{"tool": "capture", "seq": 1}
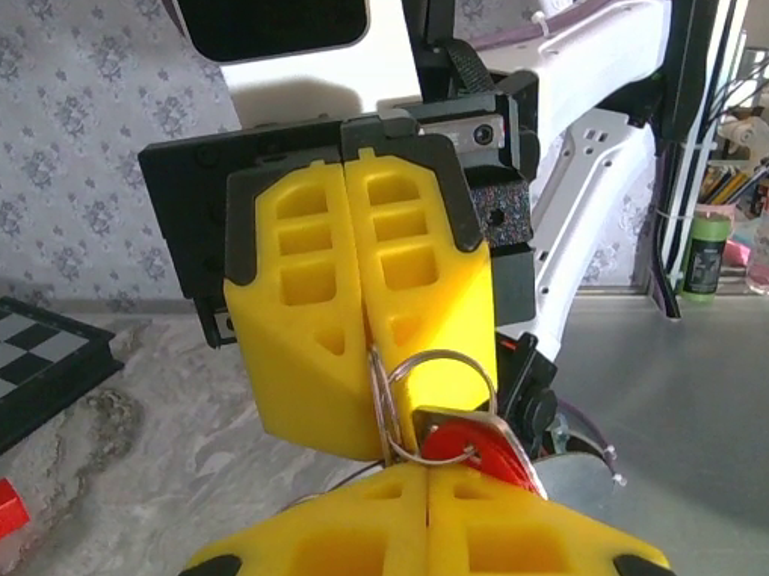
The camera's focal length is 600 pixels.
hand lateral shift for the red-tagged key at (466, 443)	0.6 cm right
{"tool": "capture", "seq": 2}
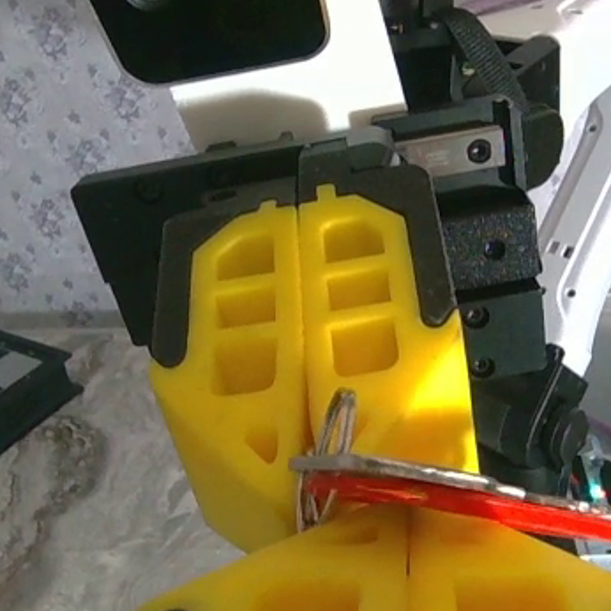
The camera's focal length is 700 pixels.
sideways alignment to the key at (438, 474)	0.4 cm right
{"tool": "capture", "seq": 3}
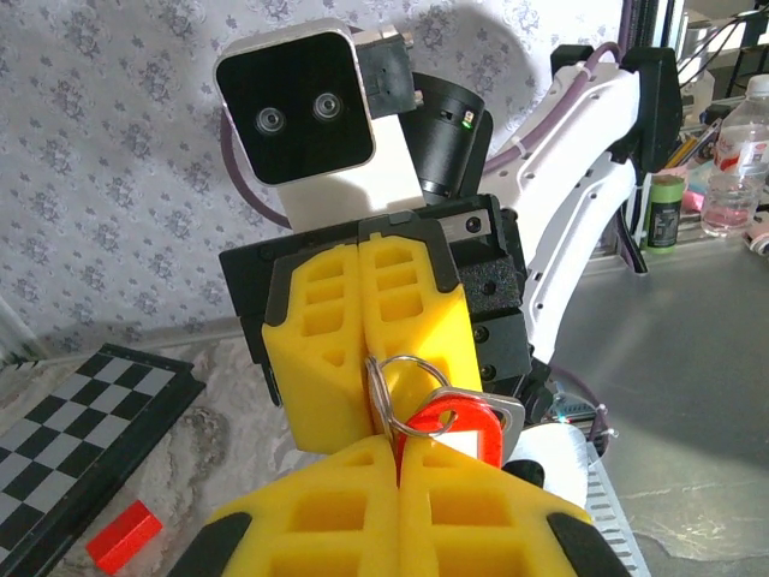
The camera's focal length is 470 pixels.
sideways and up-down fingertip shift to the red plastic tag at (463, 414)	1.4 cm right, 0.5 cm up
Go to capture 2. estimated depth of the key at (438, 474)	8.0 cm
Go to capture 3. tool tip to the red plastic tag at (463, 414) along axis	1.0 cm
